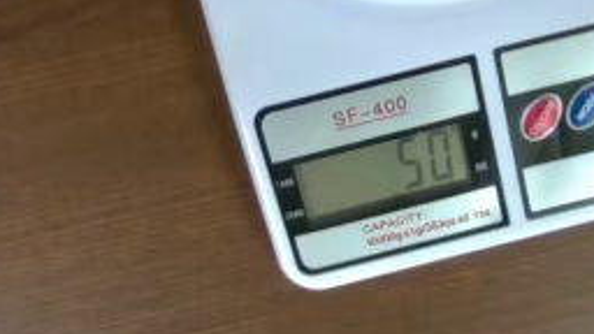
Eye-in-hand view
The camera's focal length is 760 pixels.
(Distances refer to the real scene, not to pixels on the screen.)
Input: What distance is there between point <66, 68> and point <140, 112>?
Output: 0.027 m.
Input: Estimate the distance from the camera to point <147, 59>.
Output: 0.248 m.
Input: camera distance: point <140, 112> less than point <388, 22>?
Output: No.
Input: Report the depth value at point <527, 247>.
Output: 0.249 m.
Input: Measure point <147, 59> to point <490, 286>, straight line.
Output: 0.136 m.
Input: I'd like to know the distance between point <527, 247> and point <388, 22>.
Output: 0.092 m.
